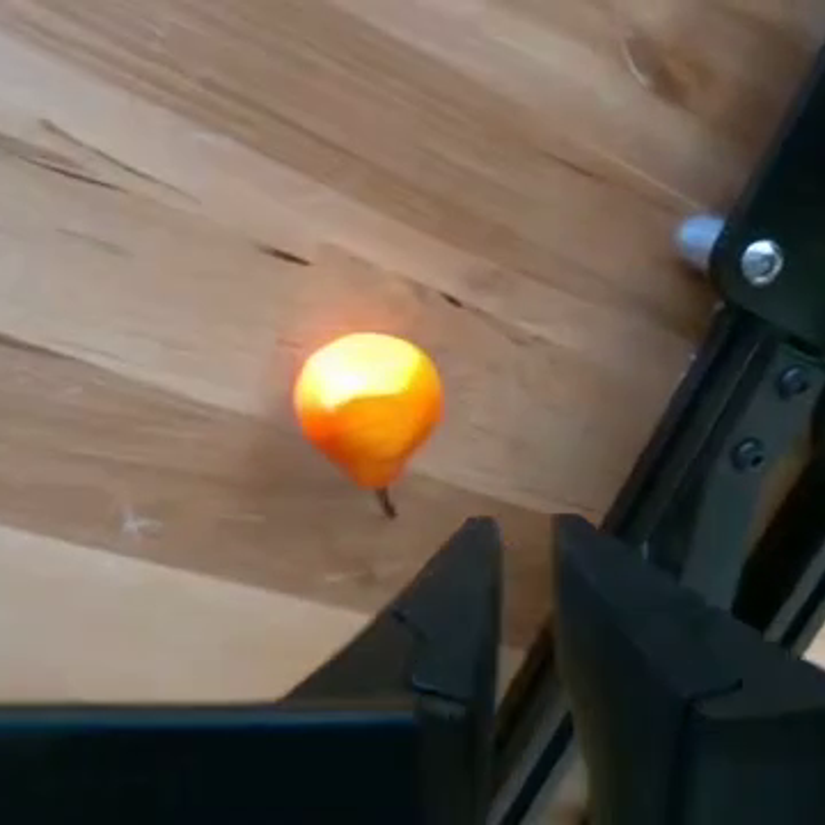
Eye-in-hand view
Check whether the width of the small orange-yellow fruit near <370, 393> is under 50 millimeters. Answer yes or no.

yes

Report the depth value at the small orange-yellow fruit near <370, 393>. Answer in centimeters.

about 15.1 centimeters

